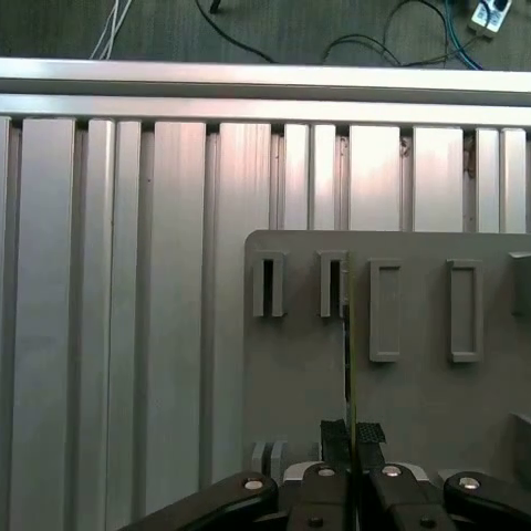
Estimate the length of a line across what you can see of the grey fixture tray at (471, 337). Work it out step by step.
Real span ≈ 13.9 cm
Edges: (430, 470), (434, 234)
Span in the image = √((434 - 430)² + (470 - 234)²) = 236 px
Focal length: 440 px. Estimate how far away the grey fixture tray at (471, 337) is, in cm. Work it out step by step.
Depth = focal length · real span / span in the image = 440 · 13.9 / 236 = 25.9 cm
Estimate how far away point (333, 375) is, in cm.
25.6
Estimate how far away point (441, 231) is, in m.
0.267
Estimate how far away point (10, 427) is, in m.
0.258
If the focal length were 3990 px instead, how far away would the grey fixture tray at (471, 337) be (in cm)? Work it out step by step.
Depth = focal length · real span / span in the image = 3990 · 13.9 / 236 = 235.0 cm
